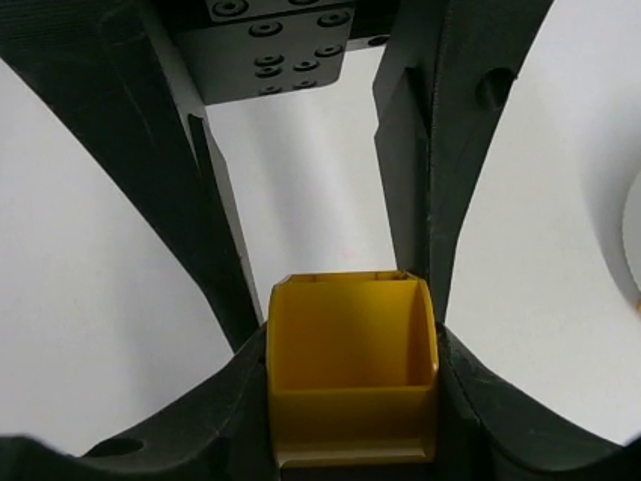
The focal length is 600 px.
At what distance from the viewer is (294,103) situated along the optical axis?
1.257ft

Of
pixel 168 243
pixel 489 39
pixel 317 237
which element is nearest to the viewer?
pixel 489 39

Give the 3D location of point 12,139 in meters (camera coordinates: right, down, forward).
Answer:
(-0.180, -0.059, 0.361)

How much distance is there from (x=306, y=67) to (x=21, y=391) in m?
0.254

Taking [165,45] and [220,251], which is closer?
[165,45]

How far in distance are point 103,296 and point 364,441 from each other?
0.258 m

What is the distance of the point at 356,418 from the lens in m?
0.111

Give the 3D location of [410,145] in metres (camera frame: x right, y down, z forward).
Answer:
(0.021, -0.021, 0.133)

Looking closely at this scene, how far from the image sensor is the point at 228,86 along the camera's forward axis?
161 mm

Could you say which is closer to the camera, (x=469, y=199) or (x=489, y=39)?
(x=489, y=39)

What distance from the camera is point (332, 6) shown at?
12.7cm

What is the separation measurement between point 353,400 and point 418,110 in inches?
2.35

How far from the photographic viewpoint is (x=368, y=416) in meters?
0.111

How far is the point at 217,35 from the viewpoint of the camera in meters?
0.130

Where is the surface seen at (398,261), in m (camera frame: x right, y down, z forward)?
(0.023, 0.006, 0.171)

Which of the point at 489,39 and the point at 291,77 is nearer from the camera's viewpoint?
the point at 489,39

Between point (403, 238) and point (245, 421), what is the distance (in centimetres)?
8.1

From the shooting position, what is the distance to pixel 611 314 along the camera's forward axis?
0.355 m

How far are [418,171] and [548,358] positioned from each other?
0.255 meters

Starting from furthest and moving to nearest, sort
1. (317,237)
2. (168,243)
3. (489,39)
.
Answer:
(317,237), (168,243), (489,39)

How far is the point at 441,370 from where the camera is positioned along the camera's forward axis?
0.367ft

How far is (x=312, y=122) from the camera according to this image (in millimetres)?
380
